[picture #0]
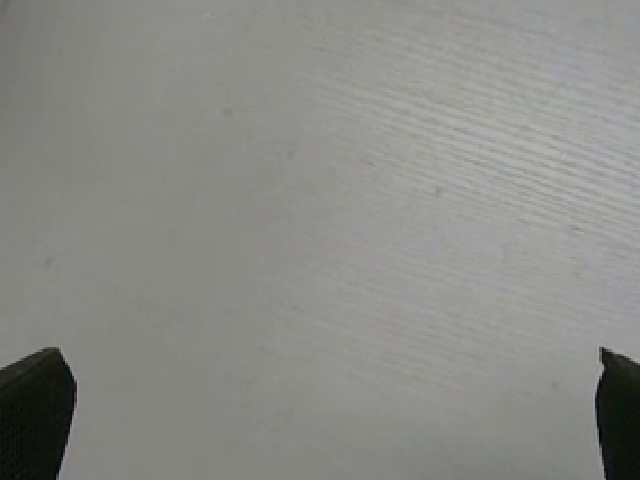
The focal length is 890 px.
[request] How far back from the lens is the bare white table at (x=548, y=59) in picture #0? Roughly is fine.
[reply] around 17 inches
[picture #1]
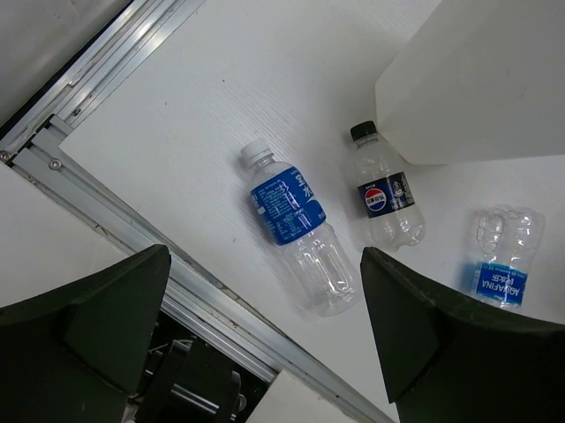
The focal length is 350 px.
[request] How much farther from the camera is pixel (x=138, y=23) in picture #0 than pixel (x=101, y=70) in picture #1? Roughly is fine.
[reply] 3 inches
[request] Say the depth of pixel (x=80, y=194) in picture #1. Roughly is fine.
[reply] around 15 inches
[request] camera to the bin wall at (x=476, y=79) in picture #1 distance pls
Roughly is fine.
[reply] around 11 inches
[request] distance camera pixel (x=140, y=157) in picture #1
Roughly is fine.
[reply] around 15 inches
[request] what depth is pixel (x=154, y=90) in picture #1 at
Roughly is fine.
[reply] around 16 inches
